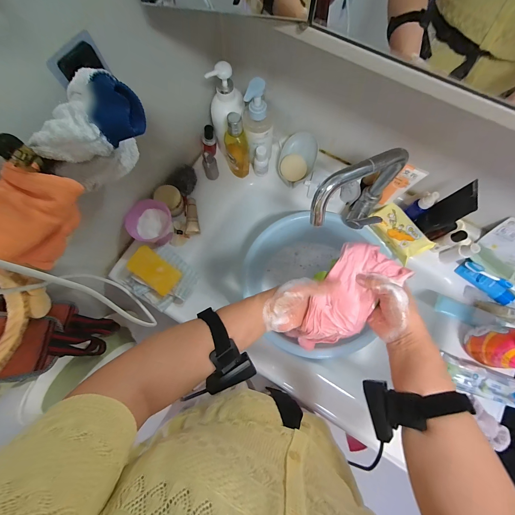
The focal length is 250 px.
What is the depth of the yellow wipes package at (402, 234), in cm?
53.6
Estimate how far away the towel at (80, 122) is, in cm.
29.6
